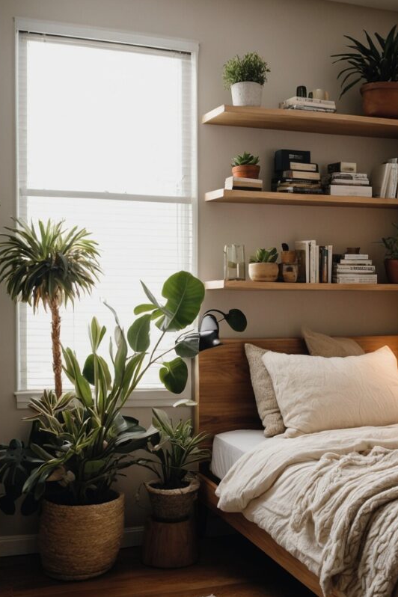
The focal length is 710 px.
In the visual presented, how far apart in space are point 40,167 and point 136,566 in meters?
2.04

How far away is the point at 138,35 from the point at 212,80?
0.46 m

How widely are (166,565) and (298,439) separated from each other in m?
0.90

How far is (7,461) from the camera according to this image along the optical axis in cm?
326

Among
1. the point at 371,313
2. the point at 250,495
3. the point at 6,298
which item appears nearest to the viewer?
the point at 250,495

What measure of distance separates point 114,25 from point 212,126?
28.2 inches

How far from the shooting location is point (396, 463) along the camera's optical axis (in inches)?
97.3

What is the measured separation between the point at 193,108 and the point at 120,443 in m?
1.84

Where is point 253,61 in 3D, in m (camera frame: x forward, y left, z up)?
(3.69, -0.28, 1.22)

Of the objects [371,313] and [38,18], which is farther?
[371,313]

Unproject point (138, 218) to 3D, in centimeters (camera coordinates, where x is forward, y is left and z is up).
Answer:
(381, 32, 43)

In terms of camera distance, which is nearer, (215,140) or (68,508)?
(68,508)

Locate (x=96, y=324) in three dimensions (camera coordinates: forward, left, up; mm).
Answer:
(3415, 492, -124)

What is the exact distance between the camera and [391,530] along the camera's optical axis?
210 centimetres

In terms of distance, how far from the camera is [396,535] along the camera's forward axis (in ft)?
6.79

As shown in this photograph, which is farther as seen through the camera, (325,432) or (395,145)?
(395,145)

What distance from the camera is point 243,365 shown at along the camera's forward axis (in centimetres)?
384

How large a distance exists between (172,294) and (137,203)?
2.15 ft

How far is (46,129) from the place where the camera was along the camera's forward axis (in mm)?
3649

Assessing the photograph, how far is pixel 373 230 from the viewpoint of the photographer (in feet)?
14.0

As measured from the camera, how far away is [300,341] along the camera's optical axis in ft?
13.2

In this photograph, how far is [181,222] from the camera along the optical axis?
388cm

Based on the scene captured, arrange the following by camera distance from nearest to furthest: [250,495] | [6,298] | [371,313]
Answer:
[250,495]
[6,298]
[371,313]
